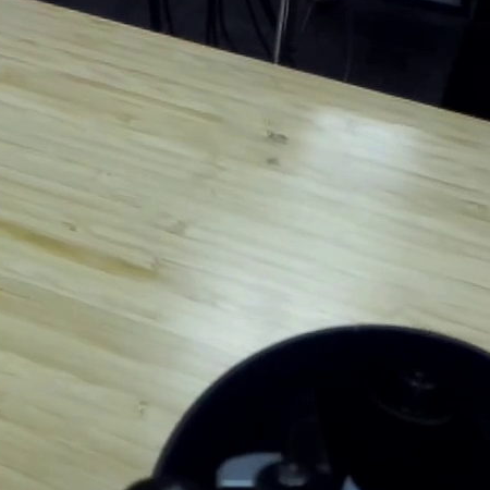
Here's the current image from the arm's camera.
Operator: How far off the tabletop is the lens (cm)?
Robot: 26.1 cm
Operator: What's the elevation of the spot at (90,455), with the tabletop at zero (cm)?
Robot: 0.0 cm
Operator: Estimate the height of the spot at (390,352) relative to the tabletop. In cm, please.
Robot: 12.4 cm
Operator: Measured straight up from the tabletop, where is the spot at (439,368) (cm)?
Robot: 12.1 cm
